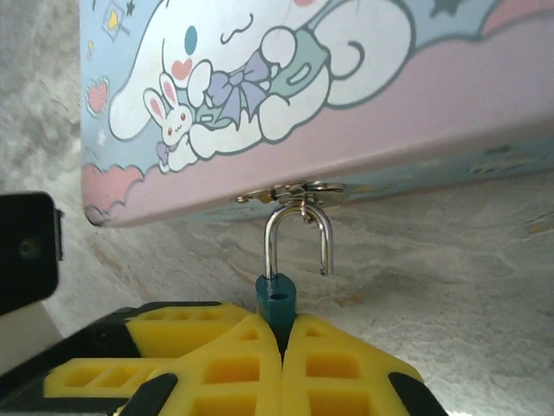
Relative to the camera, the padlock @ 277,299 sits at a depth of 88 mm.
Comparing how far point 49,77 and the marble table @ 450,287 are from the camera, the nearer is the marble table @ 450,287.
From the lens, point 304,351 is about 72 mm away.
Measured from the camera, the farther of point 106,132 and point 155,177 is point 106,132.
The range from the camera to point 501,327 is 108 mm.
